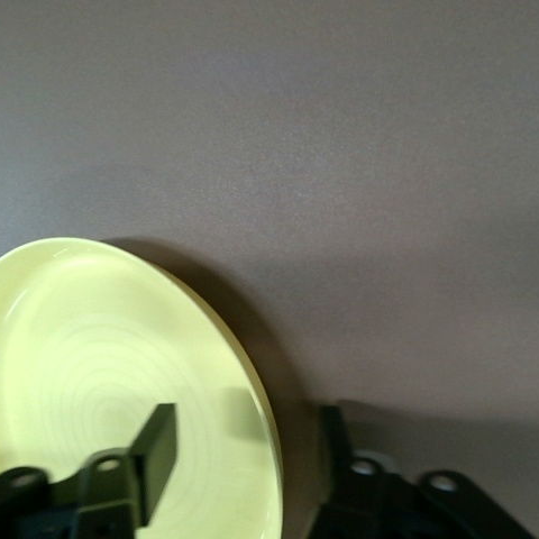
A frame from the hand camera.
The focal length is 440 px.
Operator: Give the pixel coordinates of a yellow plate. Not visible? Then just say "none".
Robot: (85, 371)
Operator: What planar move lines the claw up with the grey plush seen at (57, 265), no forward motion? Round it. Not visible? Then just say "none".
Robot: none
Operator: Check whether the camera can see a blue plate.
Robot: no
